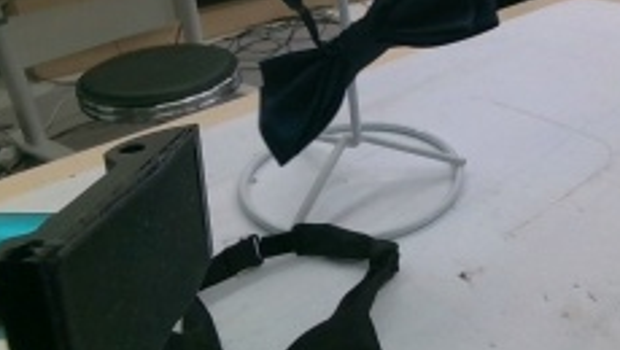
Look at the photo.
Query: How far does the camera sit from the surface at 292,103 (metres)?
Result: 0.255 metres.
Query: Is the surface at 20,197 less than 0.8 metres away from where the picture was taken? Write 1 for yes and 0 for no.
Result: 1
